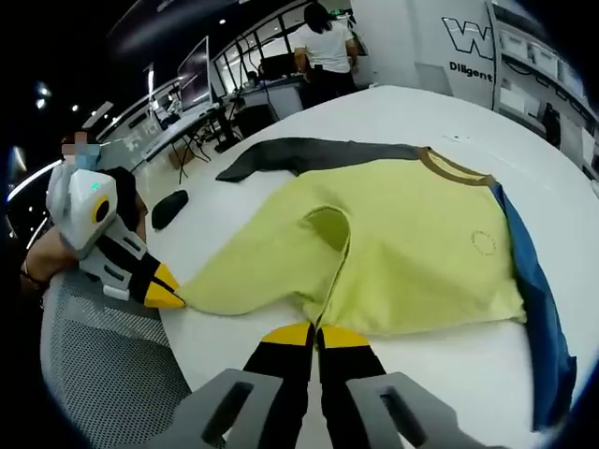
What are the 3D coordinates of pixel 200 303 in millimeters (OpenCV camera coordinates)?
(-119, 75, 182)

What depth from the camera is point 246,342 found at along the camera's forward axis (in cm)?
15.1

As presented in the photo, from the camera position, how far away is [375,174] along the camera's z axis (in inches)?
10.00

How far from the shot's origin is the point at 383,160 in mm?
274

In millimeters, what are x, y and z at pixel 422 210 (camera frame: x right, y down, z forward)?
(127, -28, 198)

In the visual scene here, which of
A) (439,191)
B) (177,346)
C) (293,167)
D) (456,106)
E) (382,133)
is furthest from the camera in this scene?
(456,106)

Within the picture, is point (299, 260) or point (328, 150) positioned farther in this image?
point (328, 150)

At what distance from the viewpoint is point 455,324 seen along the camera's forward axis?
116 mm

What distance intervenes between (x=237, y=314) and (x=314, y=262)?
0.090 metres

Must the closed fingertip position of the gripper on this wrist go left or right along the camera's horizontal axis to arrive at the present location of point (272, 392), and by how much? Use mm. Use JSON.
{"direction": "left", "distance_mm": 23}

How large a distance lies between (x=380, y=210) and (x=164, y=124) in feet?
17.045

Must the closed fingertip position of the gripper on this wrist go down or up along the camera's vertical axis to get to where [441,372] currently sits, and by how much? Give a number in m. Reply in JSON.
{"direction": "down", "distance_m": 0.051}

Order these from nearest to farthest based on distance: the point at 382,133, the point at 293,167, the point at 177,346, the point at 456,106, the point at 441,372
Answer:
the point at 441,372 → the point at 177,346 → the point at 293,167 → the point at 382,133 → the point at 456,106

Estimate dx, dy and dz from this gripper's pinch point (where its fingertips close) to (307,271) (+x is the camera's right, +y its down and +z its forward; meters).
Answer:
(-0.014, -0.021, 0.053)

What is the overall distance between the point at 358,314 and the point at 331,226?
0.087 m

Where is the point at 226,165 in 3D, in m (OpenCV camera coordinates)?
(-0.195, -0.160, 0.408)

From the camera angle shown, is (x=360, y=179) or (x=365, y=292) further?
(x=360, y=179)

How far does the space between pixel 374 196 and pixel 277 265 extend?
0.137 m

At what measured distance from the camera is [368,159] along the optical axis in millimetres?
283

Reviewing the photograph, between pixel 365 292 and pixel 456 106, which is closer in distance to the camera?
pixel 365 292

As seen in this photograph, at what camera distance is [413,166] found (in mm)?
251

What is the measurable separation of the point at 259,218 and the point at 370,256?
0.477ft

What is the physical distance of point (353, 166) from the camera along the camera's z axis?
28.0 cm

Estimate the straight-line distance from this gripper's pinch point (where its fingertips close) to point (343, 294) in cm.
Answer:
2.8

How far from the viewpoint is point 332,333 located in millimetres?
89

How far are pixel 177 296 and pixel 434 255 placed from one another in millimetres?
269

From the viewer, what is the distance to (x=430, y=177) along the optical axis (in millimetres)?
230
